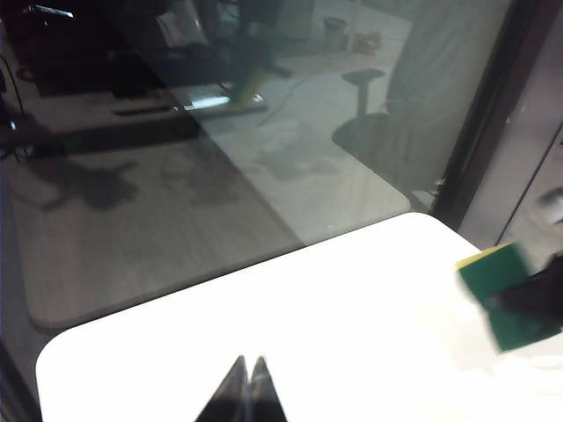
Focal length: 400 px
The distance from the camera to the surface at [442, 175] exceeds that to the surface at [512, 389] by 360 millimetres.
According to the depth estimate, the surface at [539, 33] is 685 millimetres from the camera.
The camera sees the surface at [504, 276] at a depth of 424 millimetres.
